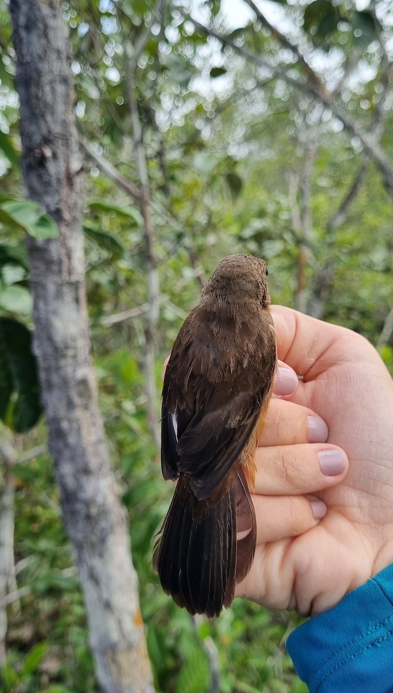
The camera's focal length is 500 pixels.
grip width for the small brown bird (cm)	4
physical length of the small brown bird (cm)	16
